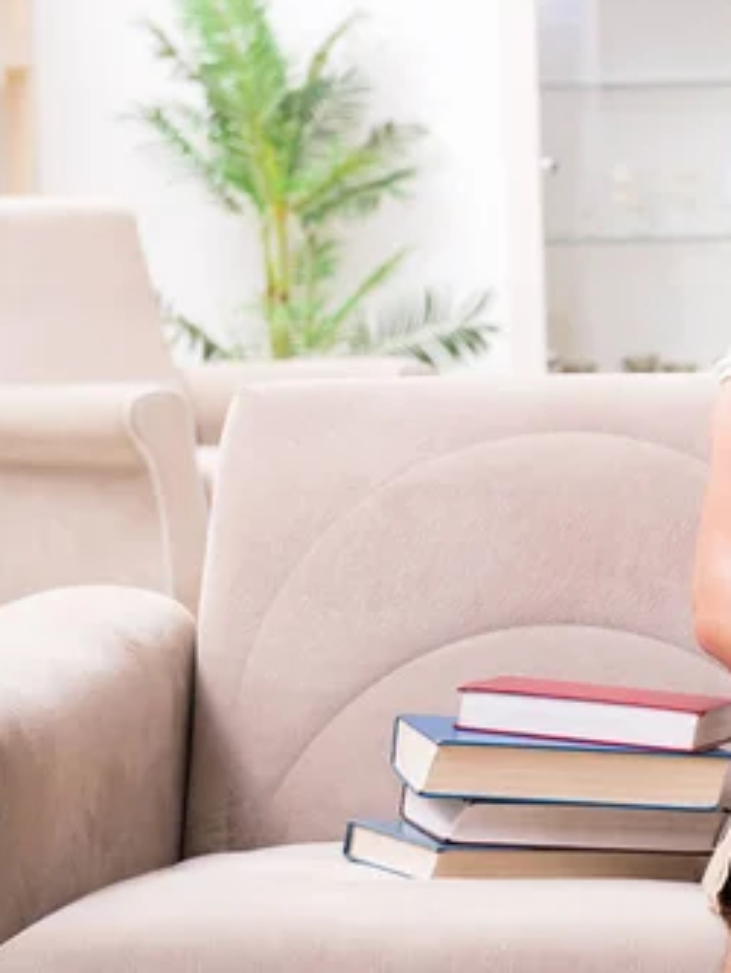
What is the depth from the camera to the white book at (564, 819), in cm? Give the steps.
Edges: (401, 815), (716, 837)
Real span parallel to the image plane: about 26.0 cm
Span in the image = sqrt((716 - 401)^2 + (837 - 815)^2) = 316 px
Focal length: about 2540 px
Depth = focal length * real span / span in the image = 2540 * 26.0 / 316 = 209.0 cm
